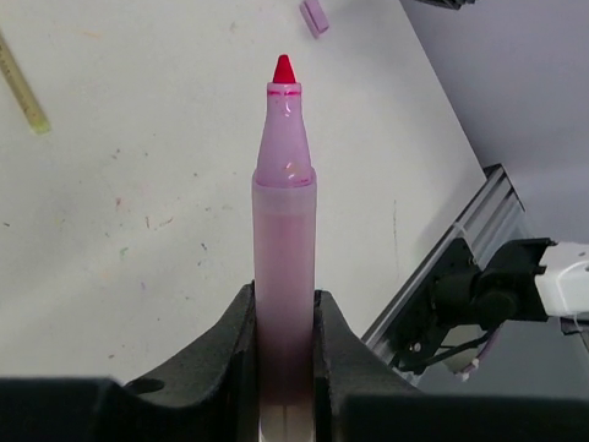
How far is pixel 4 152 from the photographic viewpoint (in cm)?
33.8

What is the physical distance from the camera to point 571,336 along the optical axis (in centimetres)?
81.4

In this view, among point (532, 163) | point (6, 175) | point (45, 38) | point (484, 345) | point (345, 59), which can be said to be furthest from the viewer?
point (532, 163)

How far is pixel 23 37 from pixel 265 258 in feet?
1.141

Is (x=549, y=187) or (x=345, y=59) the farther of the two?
(x=549, y=187)

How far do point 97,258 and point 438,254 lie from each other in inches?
16.44

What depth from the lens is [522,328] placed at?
713 millimetres

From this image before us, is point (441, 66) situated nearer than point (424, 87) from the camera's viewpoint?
No

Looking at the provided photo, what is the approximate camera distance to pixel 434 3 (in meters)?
0.424

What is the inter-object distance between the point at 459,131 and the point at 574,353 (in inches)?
17.79

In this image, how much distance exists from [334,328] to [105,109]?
342 mm

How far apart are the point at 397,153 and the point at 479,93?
213 mm

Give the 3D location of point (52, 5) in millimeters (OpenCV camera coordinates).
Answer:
(-186, -165, 379)

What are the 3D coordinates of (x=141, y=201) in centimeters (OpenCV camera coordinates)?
(-12.3, -1.5, 39.1)

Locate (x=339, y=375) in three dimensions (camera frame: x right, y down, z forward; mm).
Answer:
(8, 27, 82)

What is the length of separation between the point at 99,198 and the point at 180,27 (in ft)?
0.596

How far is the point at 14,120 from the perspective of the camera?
0.346 metres

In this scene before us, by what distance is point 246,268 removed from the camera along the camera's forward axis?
0.440 m

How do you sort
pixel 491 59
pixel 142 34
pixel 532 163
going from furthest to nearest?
pixel 532 163, pixel 491 59, pixel 142 34

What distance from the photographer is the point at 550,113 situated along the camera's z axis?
67.0 centimetres

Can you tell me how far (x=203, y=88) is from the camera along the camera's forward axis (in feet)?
1.471

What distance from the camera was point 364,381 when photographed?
0.258 ft

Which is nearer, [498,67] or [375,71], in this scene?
[375,71]
